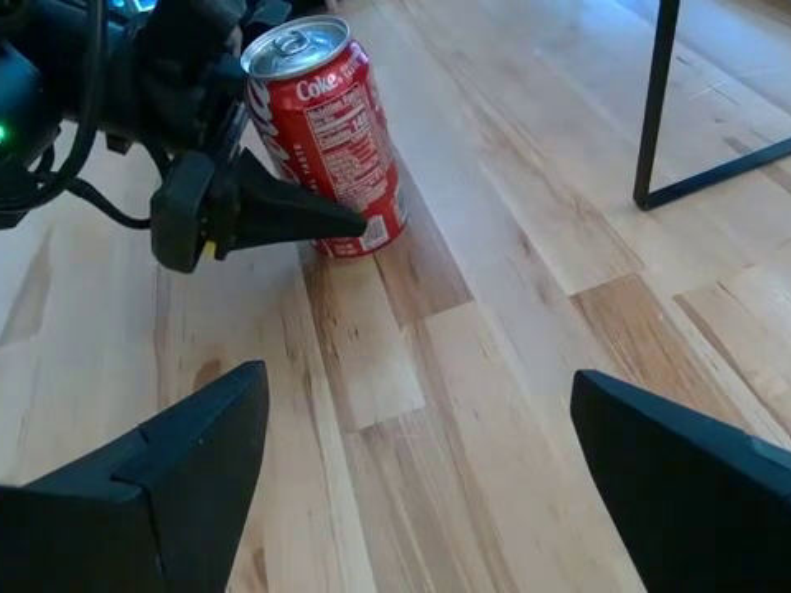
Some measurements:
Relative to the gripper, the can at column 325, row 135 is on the left.
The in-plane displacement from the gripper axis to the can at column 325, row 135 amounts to 1.5 inches to the left and 1.5 inches up.
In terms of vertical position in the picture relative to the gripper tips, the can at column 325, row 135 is further up.
